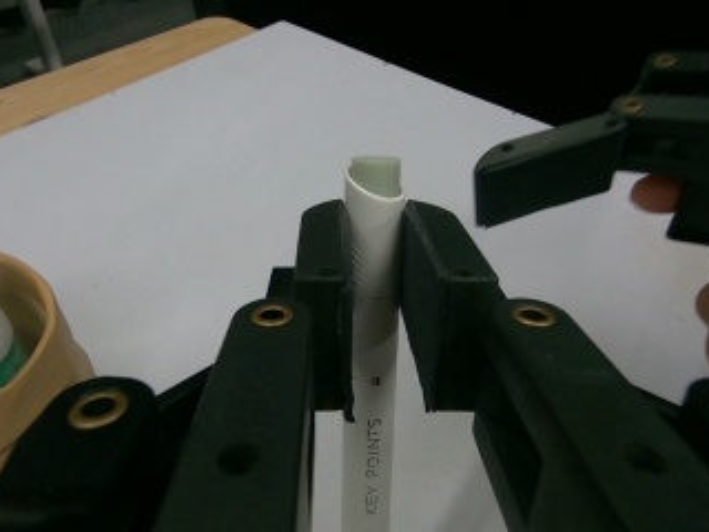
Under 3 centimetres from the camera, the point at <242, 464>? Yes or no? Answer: No
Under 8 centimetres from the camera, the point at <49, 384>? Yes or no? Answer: No
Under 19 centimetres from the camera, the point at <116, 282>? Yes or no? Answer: No
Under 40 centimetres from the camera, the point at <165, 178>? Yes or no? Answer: Yes
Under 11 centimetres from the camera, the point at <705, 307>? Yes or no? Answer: No
